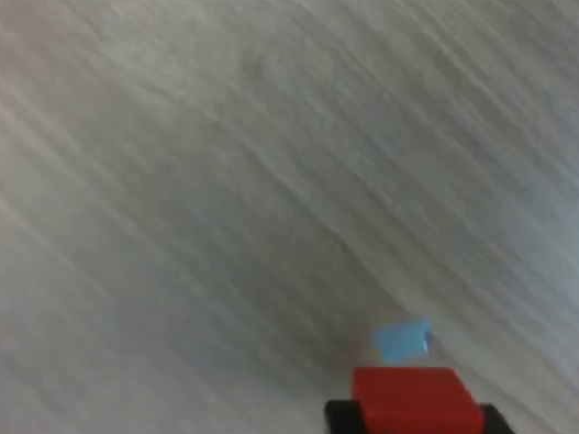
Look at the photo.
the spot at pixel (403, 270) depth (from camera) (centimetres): 18.9
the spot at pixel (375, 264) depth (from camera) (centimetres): 18.9
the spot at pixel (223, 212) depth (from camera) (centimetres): 18.7
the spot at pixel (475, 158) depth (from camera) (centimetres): 18.2
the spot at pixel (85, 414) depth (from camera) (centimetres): 20.1
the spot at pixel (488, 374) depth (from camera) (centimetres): 19.4
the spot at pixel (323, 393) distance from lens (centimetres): 19.7
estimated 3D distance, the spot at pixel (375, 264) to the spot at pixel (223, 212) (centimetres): 4.5
